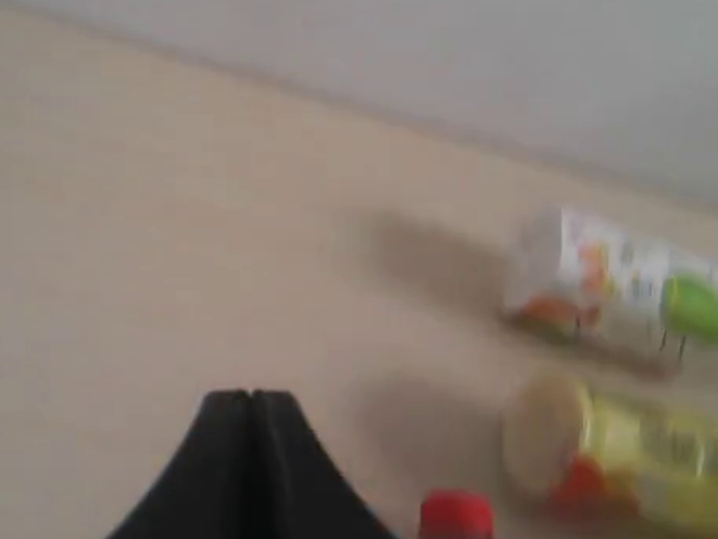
how far in front of the tool tip is the bottle @ (591, 282), along the approach
28.3 cm
Would you say the bottle @ (591, 282) is left or right of the gripper?
right
